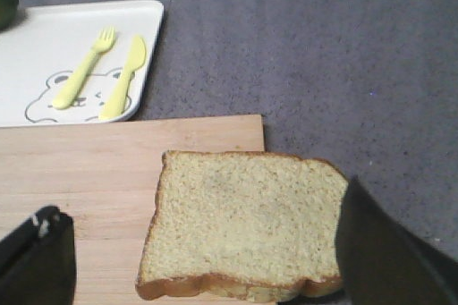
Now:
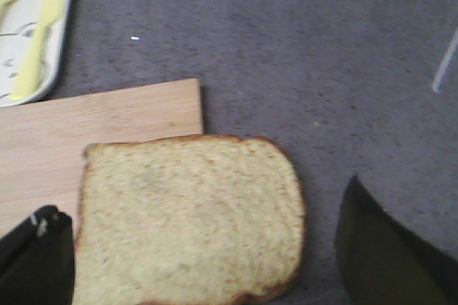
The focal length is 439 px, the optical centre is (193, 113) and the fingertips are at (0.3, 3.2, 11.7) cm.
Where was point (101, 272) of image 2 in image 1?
[174, 246]
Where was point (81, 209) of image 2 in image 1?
[159, 197]
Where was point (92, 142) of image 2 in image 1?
[169, 149]
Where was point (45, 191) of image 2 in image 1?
[126, 187]
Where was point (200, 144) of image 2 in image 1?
[265, 159]
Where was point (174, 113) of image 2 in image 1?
[240, 139]
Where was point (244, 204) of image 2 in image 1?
[304, 208]
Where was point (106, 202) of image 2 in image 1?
[180, 194]
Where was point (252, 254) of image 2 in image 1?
[311, 248]
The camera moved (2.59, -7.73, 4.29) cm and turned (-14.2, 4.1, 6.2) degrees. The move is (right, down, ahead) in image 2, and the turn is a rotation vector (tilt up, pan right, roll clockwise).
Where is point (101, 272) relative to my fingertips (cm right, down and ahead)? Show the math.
In image 1: (174, 246)
Lens distortion: small
With the camera's turn undone = (174, 246) rotated by (14.2, -4.1, -6.2) degrees = (152, 137)
Shift in y = 137 − 272 = -135 px
Pixels from centre = 137 − 113 = 24 px
Depth = (focal length × move down − pixels from centre × move ahead) ÷ shift = (439 × (-7.73) − 24 × 4.29) ÷ (-135) = (-3393.47 − 102.96) ÷ (-135) = -3496.43 ÷ (-135) = 25.9 cm
Right of the camera ≈ -5.3 cm
Down from the camera ≈ 9.3 cm
Offset = (right, down, depth) − fingertips = (-5.3, 9.3, 25.9) − (0.3, 3.2, 11.7) = (-5.6, 6.1, 14.2) cm
Would the fingertips close on that exact spot? no
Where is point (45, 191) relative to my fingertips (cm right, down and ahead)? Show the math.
In image 1: (126, 187)
Lens distortion: small
With the camera's turn undone = (126, 187) rotated by (14.2, -4.1, -6.2) degrees = (97, 86)
Shift in y = 86 − 191 = -105 px
Pixels from centre = 86 − 113 = -27 px
Depth = (focal length × move down − pixels from centre × move ahead) ÷ shift = (439 × (-7.73) − (-27) × 4.29) ÷ (-105) = (-3393.47 − (-115.83)) ÷ (-105) = -3277.64 ÷ (-105) = 31.2 cm
Right of the camera = (x − centre x) × depth ÷ focal length = (45 − 193) × 31.2 ÷ 439 = -10.5 cm
Down from the camera = (y − centre y) × depth ÷ focal length = (191 − 113) × 31.2 ÷ 439 = 5.5 cm
Offset = (right, down, depth) − fingertips = (-10.5, 5.5, 31.2) − (0.3, 3.2, 11.7) = (-10.8, 2.3, 19.5) cm
Would the fingertips close on that exact spot? no
